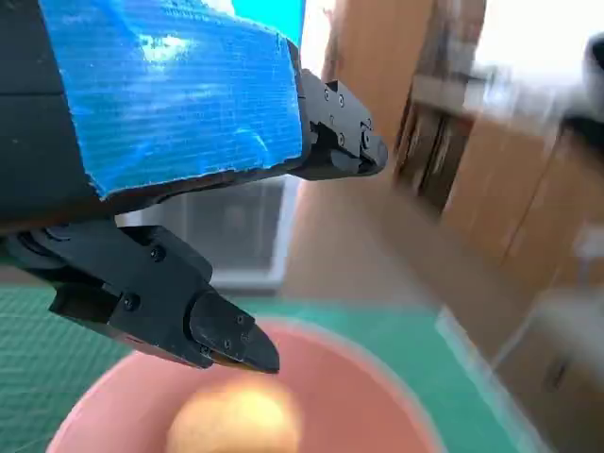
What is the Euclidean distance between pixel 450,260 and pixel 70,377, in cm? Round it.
That's roughly 227 centimeters.
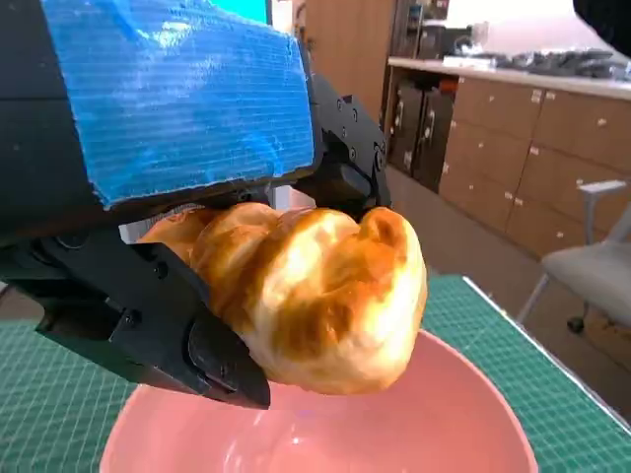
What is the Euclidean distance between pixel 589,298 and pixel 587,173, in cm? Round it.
That's roughly 87 centimeters.
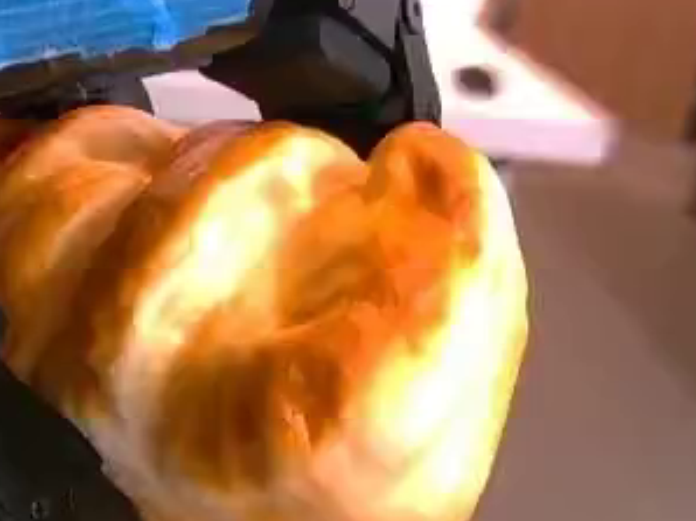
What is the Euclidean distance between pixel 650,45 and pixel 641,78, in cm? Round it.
That's roughly 12 centimeters.
